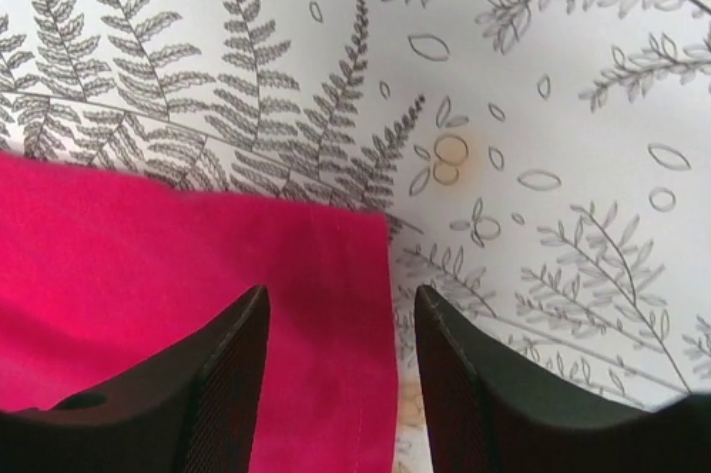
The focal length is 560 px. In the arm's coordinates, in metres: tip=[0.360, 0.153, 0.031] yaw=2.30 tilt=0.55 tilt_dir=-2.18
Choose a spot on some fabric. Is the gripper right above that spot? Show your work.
Fabric: pixel (42, 277)
Spot straight below the gripper: (347, 274)
Offset right in the image ≈ -0.097 m
Offset up in the image ≈ -0.007 m
Image right, in the arm's axes = (cos(yaw), sin(yaw)) = (cos(2.30), sin(2.30)) = (-0.666, 0.746)
Image up, in the arm's axes = (-sin(yaw), cos(yaw)) = (-0.746, -0.666)
Move = offset right · image right + offset up · image up = -0.097 · (-0.666, 0.746) + (-0.007) · (-0.746, -0.666) = (0.070, -0.068) m
New position = tip + move = (0.360, 0.153) + (0.070, -0.068) = (0.430, 0.085) m
Length of the move = √(0.070² + (-0.068)²) = 0.098 m
Lined up (within 0.02 m)? 0.098 ≥ 0.02, so no
